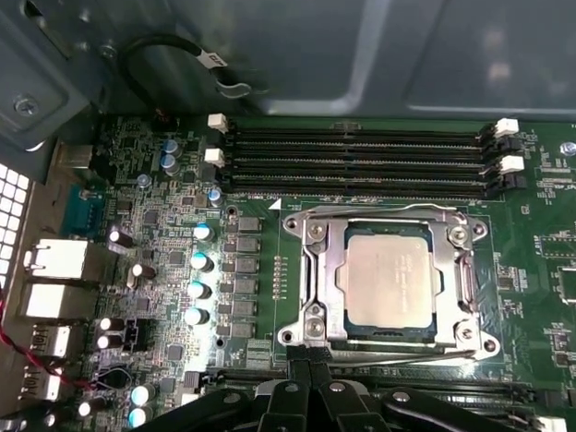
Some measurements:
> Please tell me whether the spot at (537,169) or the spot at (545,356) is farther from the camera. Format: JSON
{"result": "spot at (537,169)"}
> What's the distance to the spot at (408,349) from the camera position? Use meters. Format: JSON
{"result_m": 0.168}
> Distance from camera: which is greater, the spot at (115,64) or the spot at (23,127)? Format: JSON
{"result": "spot at (115,64)"}
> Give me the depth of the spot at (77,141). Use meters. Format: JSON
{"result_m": 0.187}
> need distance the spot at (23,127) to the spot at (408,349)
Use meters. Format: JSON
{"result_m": 0.189}
